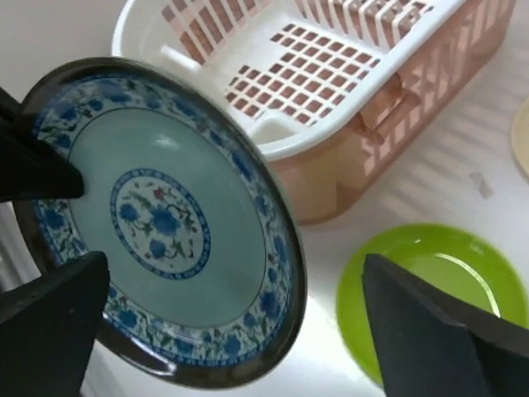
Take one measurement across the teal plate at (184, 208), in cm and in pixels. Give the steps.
Physical span ≈ 14.2 cm
Edge pixels: (44, 80), (275, 362)
Span in pixels = √((275 - 44)² + (362 - 80)²) = 365 px
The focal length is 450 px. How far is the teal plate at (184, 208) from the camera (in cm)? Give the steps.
Distance from the camera = focal length · physical span / span in pixels = 450 · 14.2 / 365 = 17.5 cm
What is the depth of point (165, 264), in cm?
20.5
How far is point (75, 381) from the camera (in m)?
0.12
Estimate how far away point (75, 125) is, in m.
0.19
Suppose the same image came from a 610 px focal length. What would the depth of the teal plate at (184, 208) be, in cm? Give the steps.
Distance from the camera = focal length · physical span / span in pixels = 610 · 14.2 / 365 = 23.7 cm
